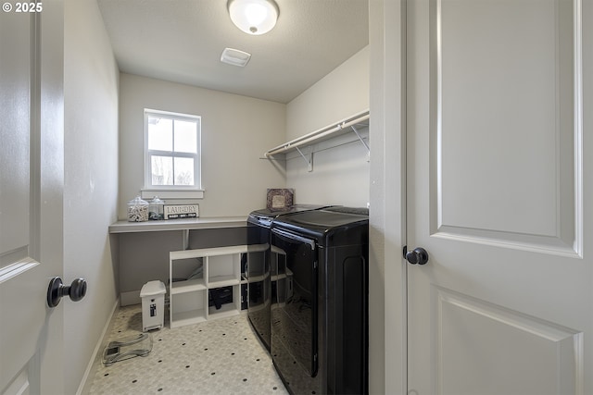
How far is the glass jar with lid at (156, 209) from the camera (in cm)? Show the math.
Opposite edges: (156, 195), (156, 220)
Real span ~ 26.1 cm
Apparent span = 220 - 195 = 25 px
Focal length ~ 240 px
Depth = focal length * real span / apparent span = 240 * 26.1 / 25 = 250.6 cm
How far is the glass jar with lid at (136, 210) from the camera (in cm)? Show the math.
Opposite edges: (137, 195), (137, 222)
Real span ~ 26.3 cm
Apparent span = 222 - 195 = 27 px
Depth = focal length * real span / apparent span = 240 * 26.3 / 27 = 233.8 cm
